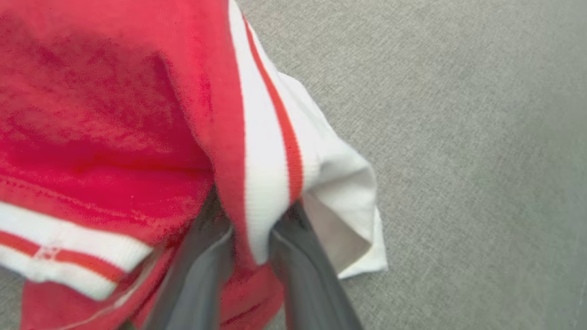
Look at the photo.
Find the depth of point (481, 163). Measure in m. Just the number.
0.198
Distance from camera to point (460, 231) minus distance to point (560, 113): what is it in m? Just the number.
-0.081
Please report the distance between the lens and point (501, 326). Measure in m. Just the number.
0.154
